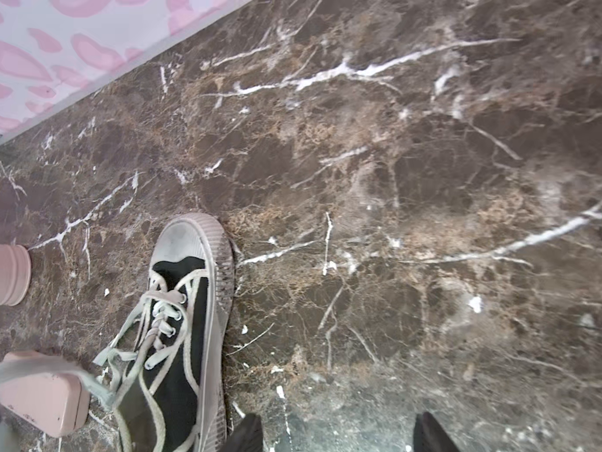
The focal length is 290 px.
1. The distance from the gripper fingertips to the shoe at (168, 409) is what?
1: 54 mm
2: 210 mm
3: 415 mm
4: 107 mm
2
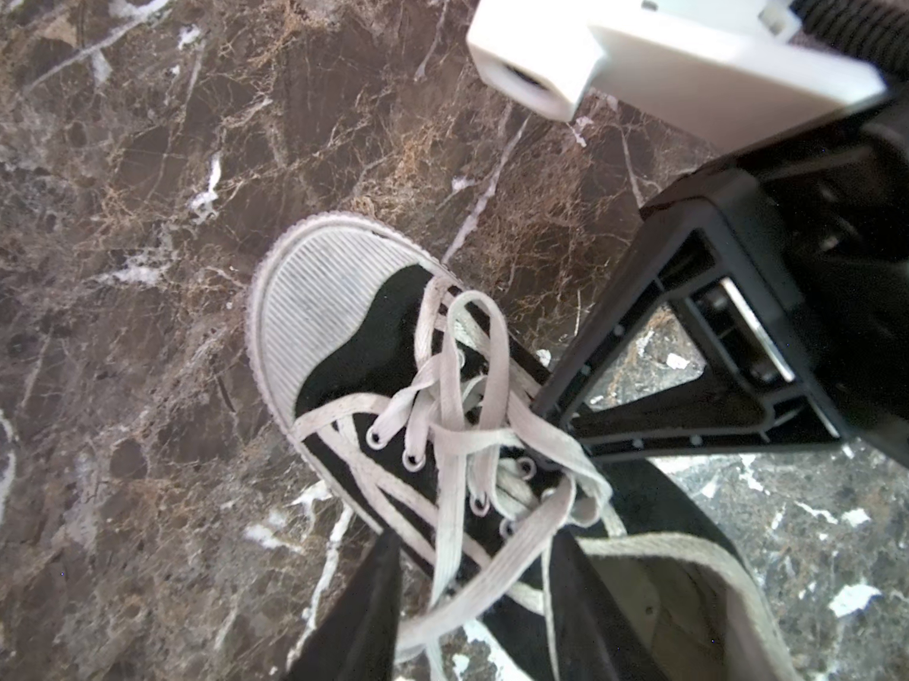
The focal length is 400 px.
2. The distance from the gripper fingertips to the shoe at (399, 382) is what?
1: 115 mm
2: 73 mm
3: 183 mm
2
